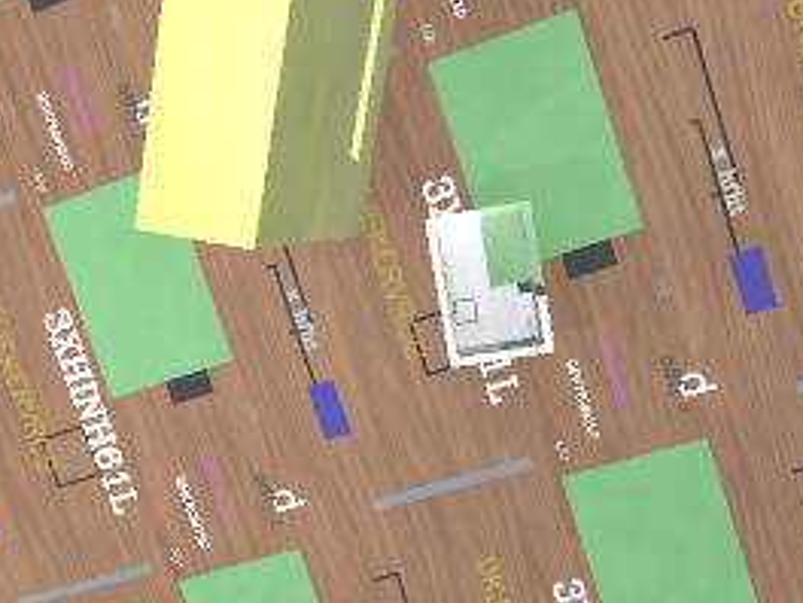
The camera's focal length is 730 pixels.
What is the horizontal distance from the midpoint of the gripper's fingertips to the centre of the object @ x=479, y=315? 5.7 cm
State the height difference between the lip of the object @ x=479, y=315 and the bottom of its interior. 2.6 cm
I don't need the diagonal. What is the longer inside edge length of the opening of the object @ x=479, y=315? 6.5 cm
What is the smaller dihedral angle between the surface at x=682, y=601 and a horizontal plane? 0 deg
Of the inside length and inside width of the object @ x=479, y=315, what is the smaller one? 4.2 cm
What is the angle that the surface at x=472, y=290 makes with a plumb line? 90 deg
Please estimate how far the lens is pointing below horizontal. 83 deg
